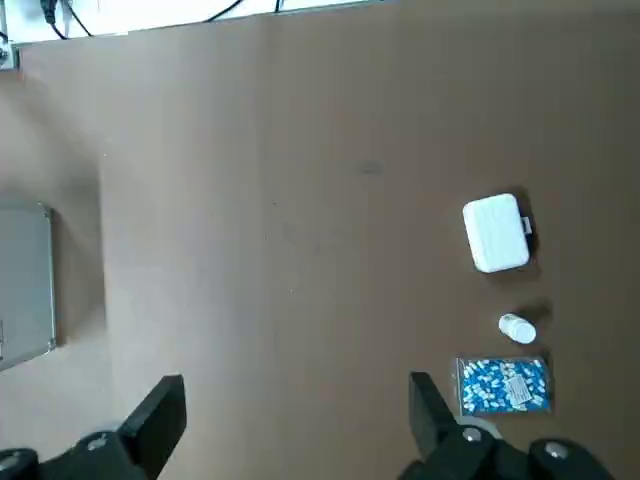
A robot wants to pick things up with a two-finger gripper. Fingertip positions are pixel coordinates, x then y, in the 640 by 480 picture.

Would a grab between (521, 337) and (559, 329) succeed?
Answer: No

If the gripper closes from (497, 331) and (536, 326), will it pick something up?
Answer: Yes

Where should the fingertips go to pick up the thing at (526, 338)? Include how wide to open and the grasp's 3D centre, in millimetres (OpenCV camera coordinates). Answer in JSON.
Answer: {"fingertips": [[506, 342], [524, 312]], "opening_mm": 52, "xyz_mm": [286, 127, 568]}

